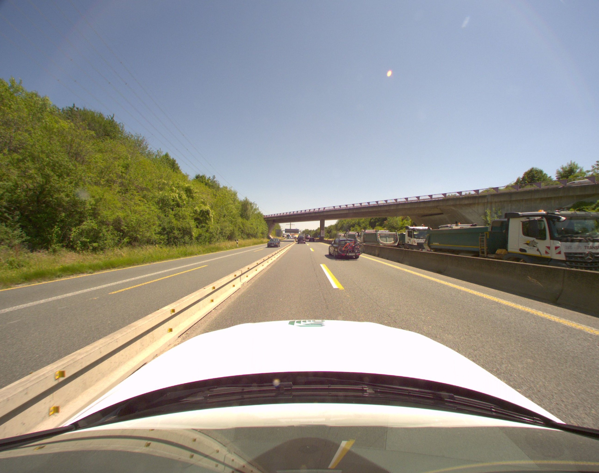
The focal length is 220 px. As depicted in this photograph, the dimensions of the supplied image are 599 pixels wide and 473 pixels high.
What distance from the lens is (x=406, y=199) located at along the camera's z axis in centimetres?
4657

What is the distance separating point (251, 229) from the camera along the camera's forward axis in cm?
5383

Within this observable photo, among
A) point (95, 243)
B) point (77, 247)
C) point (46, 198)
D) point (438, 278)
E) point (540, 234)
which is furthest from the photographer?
point (95, 243)

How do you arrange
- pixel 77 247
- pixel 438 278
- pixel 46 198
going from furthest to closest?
pixel 77 247, pixel 46 198, pixel 438 278

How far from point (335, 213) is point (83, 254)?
5543 cm

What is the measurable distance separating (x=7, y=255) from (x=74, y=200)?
3614mm

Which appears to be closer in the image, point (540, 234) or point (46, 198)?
point (540, 234)

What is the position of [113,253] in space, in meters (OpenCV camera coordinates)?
(-12.60, 1.18, 14.82)

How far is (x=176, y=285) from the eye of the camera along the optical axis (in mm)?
7180

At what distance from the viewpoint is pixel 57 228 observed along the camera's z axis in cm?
1219

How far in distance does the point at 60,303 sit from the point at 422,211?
52.4 metres

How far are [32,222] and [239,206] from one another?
46.6 m

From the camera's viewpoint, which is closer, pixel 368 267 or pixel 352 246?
pixel 368 267

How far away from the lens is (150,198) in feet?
72.4

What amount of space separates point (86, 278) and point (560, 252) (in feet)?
58.4

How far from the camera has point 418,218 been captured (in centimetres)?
5359

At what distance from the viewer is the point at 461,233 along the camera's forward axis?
43.0ft

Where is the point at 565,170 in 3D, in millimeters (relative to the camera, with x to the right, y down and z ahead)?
(47641, -11710, 40810)

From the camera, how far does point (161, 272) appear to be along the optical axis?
9826 mm

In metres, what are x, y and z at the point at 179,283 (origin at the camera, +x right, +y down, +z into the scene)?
(-4.15, 1.60, 7.51)

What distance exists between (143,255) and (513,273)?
20.1m

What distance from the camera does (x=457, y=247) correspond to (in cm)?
1340

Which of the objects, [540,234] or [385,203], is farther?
[385,203]
